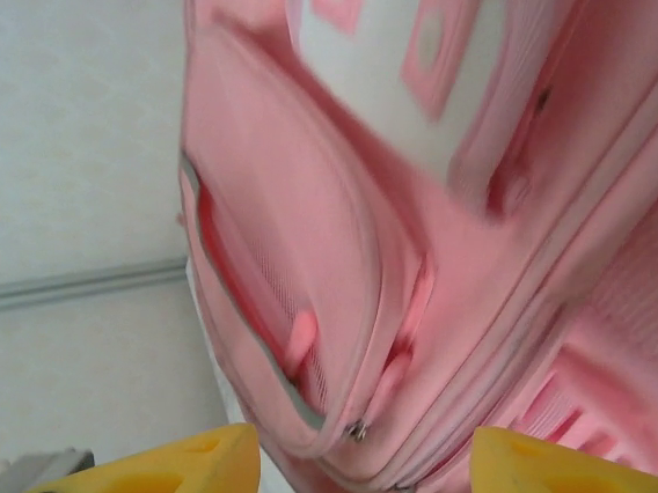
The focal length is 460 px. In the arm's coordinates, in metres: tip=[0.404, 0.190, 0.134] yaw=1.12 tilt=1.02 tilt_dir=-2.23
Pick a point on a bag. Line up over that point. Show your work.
Bag: pixel (402, 297)
Spot straight below the gripper: (531, 380)
Error right in the picture ≈ -0.040 m
Error up in the picture ≈ 0.013 m
Picture right, in the arm's axes = (cos(yaw), sin(yaw)) = (cos(1.12), sin(1.12)) = (0.436, 0.900)
Picture up, in the arm's axes = (-sin(yaw), cos(yaw)) = (-0.900, 0.436)
Move = error right × picture right + error up × picture up = -0.040 × (0.436, 0.900) + 0.013 × (-0.900, 0.436) = (-0.029, -0.030) m
New position = tip + move = (0.404, 0.190) + (-0.029, -0.030) = (0.375, 0.160) m
Length of the move = √((-0.029)² + (-0.030)²) = 0.042 m
Lined up before the move (within 0.02 m)? 0.042 ≥ 0.02, so no
